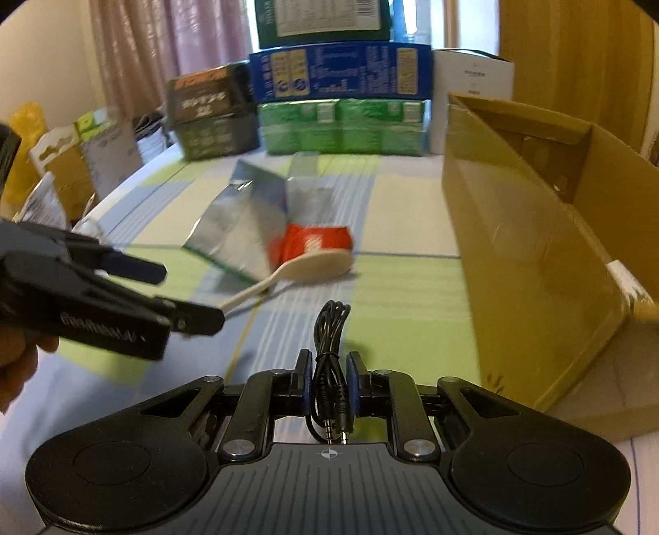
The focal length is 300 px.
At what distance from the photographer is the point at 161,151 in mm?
1268

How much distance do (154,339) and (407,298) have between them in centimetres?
18.1

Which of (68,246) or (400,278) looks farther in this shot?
(400,278)

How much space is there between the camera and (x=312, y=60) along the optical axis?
35.9cm

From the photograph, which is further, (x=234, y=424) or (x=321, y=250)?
(x=321, y=250)

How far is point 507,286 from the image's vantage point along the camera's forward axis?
14.2cm

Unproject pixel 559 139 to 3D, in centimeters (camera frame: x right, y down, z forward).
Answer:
(27.9, -17.7, 26.5)

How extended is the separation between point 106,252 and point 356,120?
0.378 m

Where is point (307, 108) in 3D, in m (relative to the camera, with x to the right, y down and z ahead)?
(-0.033, -0.265, 0.408)

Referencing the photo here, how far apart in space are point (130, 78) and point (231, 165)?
1538 mm

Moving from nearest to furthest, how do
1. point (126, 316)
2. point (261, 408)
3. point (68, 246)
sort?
point (261, 408) < point (126, 316) < point (68, 246)

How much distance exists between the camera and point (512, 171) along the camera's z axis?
0.415ft

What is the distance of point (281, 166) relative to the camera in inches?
17.39

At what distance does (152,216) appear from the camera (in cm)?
37.2

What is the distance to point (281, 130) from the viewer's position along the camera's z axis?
438 mm

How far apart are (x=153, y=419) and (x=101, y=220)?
1.577 feet

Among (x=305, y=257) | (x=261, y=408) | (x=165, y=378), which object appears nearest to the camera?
(x=261, y=408)

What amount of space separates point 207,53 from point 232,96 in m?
1.127

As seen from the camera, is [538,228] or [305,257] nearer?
[538,228]

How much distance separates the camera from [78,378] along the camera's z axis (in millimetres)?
187

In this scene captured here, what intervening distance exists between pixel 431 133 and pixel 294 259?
1.102 ft

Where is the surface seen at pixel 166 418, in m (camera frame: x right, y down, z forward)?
(-0.039, 0.032, 0.061)

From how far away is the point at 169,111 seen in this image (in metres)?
0.428
